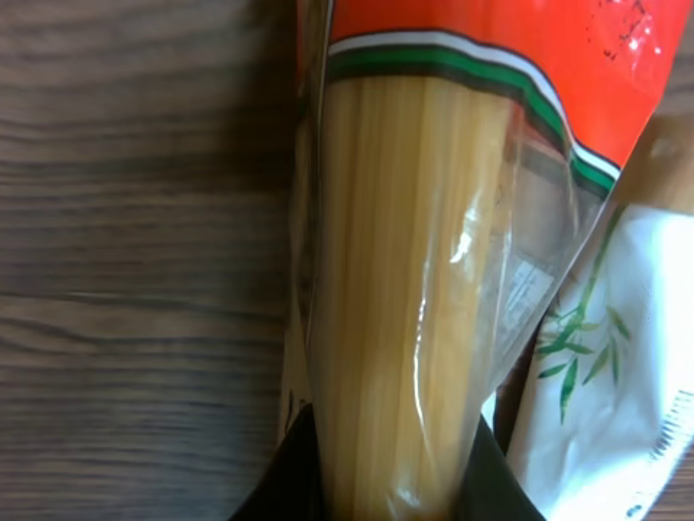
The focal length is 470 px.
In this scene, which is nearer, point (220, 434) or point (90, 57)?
point (90, 57)

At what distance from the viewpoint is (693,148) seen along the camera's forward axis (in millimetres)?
115

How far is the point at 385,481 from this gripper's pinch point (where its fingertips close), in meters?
0.04

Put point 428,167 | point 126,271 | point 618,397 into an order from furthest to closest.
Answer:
1. point 126,271
2. point 618,397
3. point 428,167

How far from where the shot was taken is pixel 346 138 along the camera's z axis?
0.181 ft

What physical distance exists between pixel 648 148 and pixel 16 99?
0.18 m

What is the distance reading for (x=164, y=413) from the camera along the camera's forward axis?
0.534 ft

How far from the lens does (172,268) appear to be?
0.500 feet

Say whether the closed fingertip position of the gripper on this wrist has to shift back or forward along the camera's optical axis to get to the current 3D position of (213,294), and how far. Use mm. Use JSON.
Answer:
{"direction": "forward", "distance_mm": 60}

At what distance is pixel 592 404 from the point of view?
13.1cm

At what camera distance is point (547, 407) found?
0.456ft

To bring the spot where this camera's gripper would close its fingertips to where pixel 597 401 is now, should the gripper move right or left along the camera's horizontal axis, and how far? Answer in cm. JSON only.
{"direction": "right", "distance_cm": 6.7}

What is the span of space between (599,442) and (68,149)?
0.18 meters

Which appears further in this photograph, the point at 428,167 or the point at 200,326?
the point at 200,326

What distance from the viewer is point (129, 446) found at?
0.540 ft

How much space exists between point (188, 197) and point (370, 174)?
0.11 meters

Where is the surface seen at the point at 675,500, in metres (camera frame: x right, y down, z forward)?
(0.140, 0.102, 0.189)

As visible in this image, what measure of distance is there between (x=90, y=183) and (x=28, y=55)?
0.123 feet

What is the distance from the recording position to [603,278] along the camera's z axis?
0.419 feet

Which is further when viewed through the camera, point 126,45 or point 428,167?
point 126,45

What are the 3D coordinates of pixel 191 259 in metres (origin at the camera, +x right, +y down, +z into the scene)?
(-0.049, 0.000, 0.152)

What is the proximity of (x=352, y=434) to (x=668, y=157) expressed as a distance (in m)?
0.12

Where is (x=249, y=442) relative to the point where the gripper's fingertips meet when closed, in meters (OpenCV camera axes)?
(-0.039, 0.030, 0.072)

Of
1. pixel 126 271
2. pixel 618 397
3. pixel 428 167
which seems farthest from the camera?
pixel 126 271

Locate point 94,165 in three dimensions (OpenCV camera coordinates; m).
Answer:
(-0.075, -0.028, 0.144)

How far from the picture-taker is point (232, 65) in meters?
0.14

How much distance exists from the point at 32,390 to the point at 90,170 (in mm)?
75
